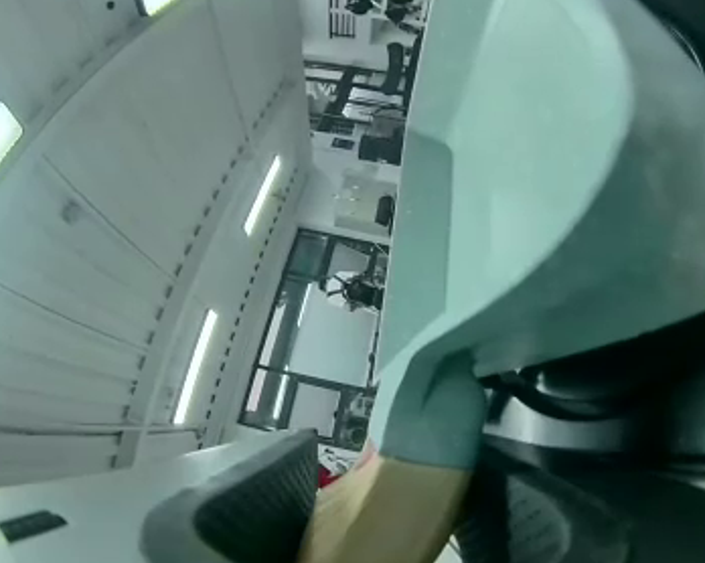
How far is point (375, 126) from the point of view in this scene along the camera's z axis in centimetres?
437.7

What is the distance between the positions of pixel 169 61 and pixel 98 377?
233.4cm

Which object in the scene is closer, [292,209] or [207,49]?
[207,49]

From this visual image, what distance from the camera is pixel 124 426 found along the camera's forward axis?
203.7 cm

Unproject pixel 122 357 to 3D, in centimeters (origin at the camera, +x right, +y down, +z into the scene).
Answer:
(-179.5, 57.8, 206.7)

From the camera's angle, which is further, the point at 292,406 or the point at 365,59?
the point at 365,59

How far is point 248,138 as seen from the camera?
3.31 m

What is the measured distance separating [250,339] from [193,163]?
7.572ft

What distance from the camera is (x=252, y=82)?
2965 mm

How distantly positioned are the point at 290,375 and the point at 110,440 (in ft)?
7.59

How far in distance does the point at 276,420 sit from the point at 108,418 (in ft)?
7.33

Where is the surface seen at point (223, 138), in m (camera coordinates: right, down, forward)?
(-1.323, -1.448, 2.867)

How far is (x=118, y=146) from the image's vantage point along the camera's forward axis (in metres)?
1.67

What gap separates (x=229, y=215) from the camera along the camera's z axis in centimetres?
324.6

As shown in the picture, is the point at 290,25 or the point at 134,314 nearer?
the point at 134,314

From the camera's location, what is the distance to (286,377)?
3.99 meters

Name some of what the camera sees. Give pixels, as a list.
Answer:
- handle (375, 533)
- pan (539, 114)

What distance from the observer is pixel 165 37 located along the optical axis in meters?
1.67
